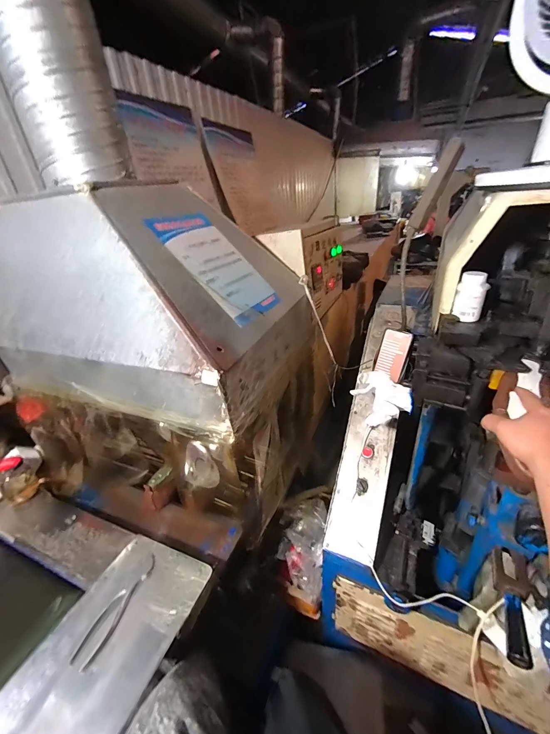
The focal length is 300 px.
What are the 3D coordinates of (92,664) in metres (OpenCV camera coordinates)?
(-0.321, 0.522, 0.535)

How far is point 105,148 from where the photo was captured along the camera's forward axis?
2.252 feet

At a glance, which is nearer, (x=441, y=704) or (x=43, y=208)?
(x=43, y=208)

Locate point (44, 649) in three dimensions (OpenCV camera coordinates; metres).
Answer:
(-0.413, 0.507, 0.547)

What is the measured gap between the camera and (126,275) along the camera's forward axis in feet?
1.896

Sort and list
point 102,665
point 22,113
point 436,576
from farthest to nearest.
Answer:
point 436,576 → point 22,113 → point 102,665

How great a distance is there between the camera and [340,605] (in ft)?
2.846

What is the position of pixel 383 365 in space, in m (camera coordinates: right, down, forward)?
(0.296, -0.004, 0.832)

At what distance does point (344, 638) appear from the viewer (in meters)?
0.970

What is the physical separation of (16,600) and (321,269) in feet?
3.743

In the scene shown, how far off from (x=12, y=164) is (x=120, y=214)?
0.837 metres

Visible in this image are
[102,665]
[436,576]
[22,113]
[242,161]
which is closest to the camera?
[102,665]

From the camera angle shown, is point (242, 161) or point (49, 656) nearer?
point (49, 656)

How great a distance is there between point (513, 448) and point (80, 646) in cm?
79.3

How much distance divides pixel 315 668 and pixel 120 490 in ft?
2.892

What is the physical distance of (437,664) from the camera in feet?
2.620

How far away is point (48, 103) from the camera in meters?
0.601

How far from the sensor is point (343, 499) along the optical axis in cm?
82.2

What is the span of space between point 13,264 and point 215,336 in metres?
0.558

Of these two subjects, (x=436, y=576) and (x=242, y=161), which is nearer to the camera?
(x=436, y=576)

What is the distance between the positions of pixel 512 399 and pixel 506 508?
0.176 m

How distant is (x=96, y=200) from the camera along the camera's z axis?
1.927 ft

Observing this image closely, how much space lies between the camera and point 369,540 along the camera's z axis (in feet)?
2.523
